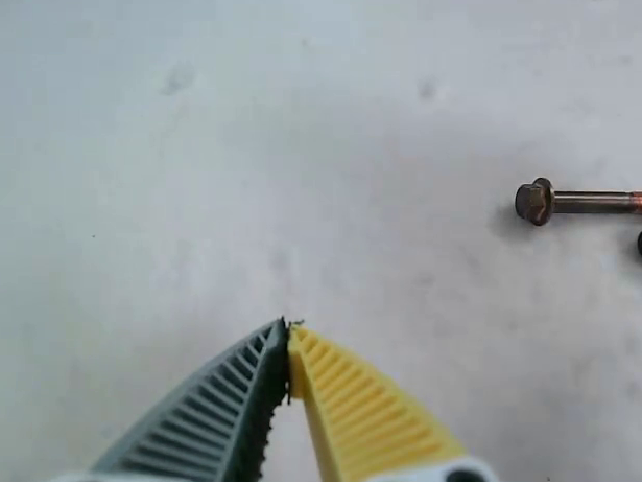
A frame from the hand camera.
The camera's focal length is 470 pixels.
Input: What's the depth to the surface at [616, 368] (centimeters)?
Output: Depth: 16.6 centimeters.
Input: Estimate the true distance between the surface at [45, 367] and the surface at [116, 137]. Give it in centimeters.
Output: Looks like 11.8 centimeters.
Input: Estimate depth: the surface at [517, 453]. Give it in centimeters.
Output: The depth is 15.4 centimeters.
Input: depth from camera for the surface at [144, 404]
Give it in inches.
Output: Somewhere near 6.9 inches.
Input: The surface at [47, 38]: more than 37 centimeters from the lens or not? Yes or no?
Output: no
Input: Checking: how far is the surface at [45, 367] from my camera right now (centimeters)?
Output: It's about 18.5 centimeters away.
